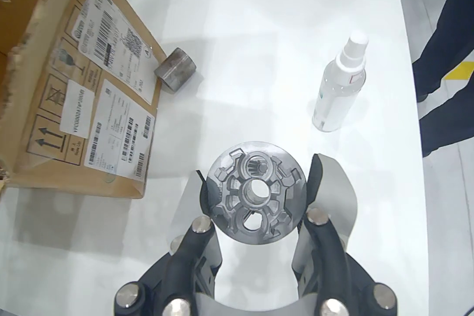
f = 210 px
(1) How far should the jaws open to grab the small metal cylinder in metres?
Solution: 0.053
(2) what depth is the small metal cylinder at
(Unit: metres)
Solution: 0.288
